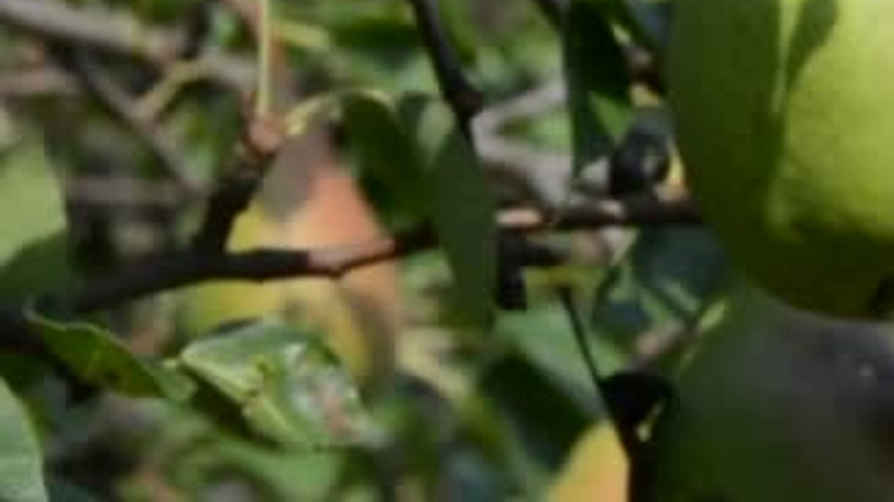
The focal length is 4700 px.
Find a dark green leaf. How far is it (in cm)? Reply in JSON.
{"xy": [281, 385], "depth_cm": 81.0}
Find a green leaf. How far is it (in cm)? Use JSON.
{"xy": [456, 207], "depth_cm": 80.0}
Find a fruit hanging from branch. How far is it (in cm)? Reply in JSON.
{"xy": [824, 50], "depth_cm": 71.6}
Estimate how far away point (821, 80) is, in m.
0.714
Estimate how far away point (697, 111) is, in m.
0.730
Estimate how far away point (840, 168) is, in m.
0.710
